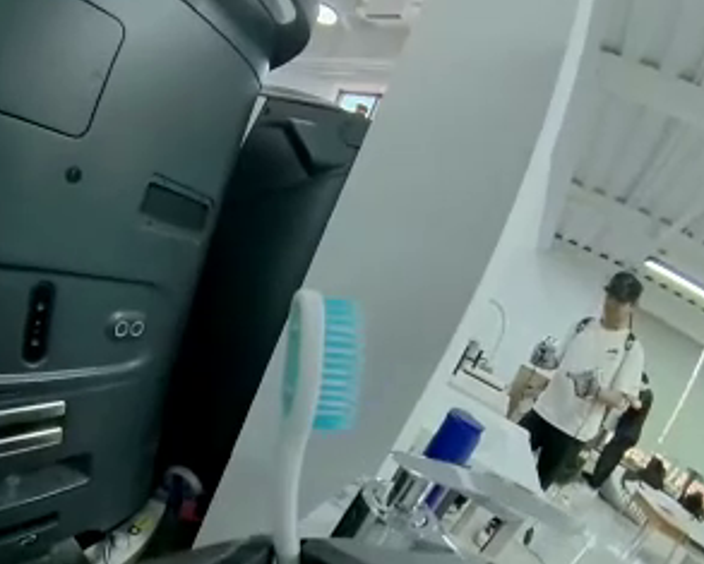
**distance camera the surface at (551, 265)
In meters, please. Digits only.**
5.351

**What's the camera-distance offset of the surface at (503, 82) beyond the surface at (70, 442)? In meters, please. Digits only.**
0.152

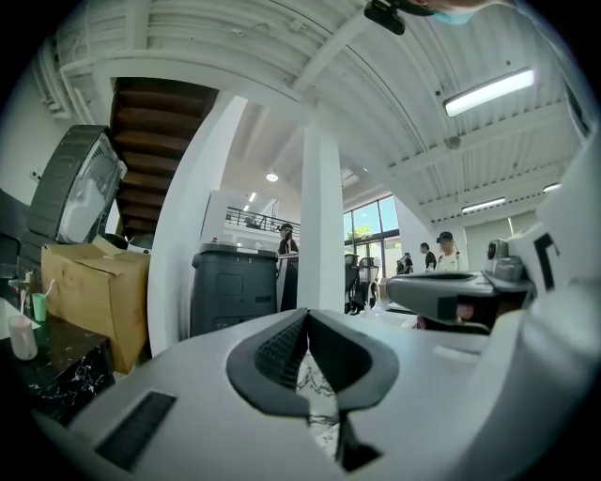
**distance camera the surface at (217, 179)
In meters, please. Digits only.**
2.100

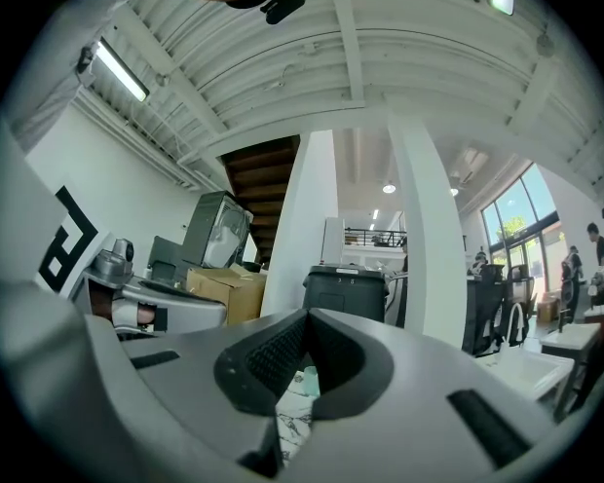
**distance camera the surface at (354, 244)
In meters, please. Digits only.**
5.529

